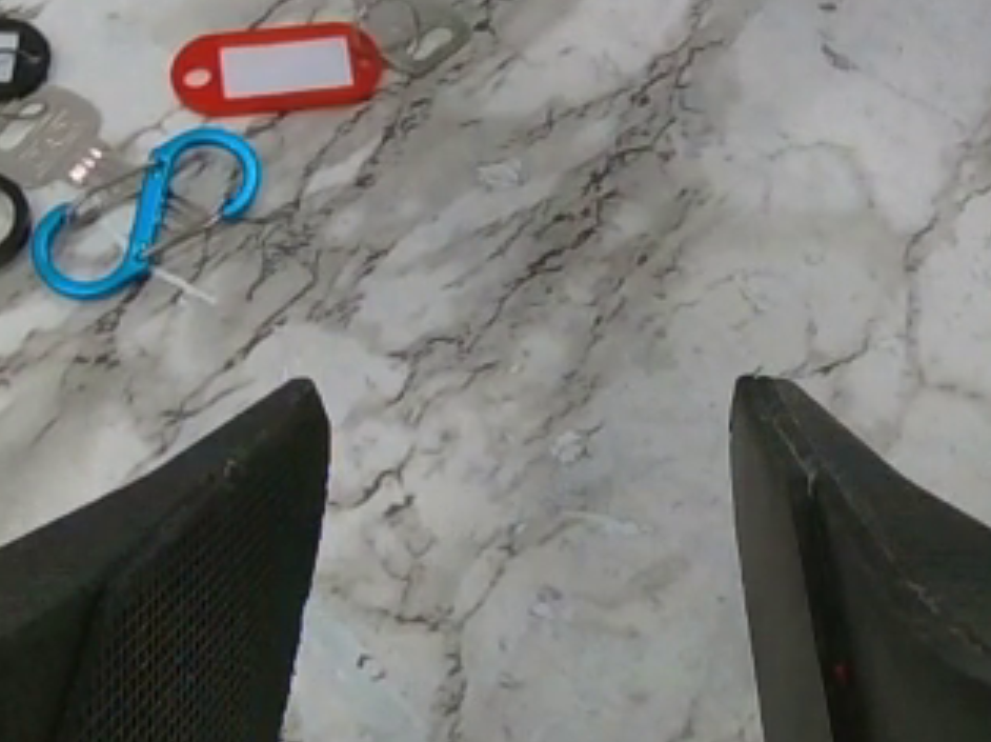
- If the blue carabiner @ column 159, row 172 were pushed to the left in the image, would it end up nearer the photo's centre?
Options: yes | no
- no
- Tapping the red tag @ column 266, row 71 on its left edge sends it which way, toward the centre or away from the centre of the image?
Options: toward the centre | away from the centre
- toward the centre
